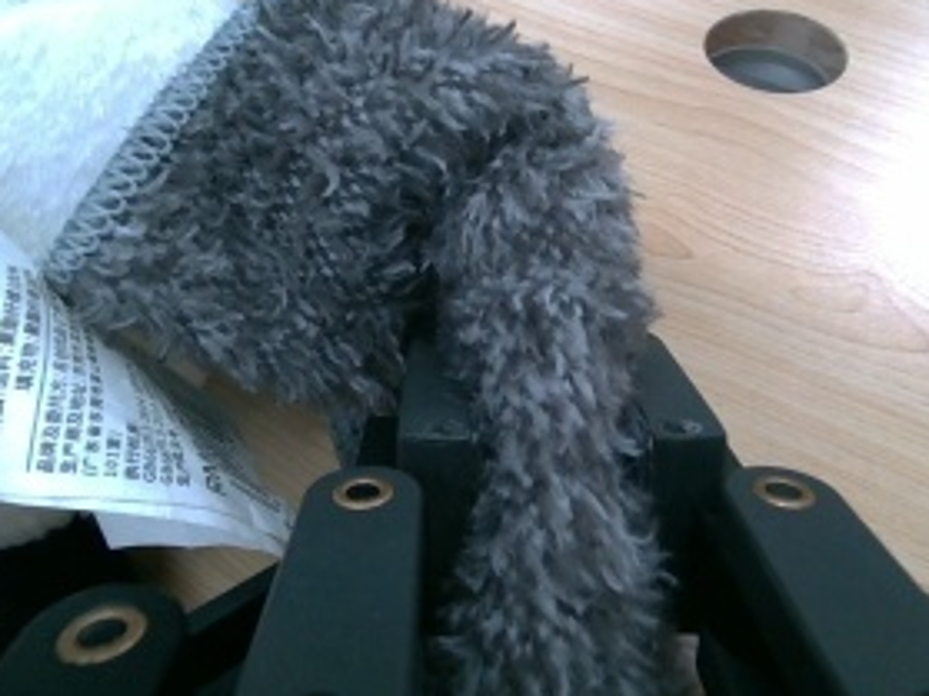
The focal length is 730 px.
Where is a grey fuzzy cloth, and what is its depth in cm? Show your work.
Pixel: (361, 178)
Endpoints: (204, 51), (665, 590)
Size in the image = sqrt((665 - 204)^2 + (590 - 51)^2) = 709 px
Actual size ≈ 8.7 cm
Depth = focal length * actual size / size in the image = 730 * 8.7 / 709 = 9.0 cm
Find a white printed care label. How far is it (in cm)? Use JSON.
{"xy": [58, 427], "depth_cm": 8.5}
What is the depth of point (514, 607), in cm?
7.0
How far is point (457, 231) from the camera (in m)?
0.09
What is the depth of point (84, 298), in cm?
9.4
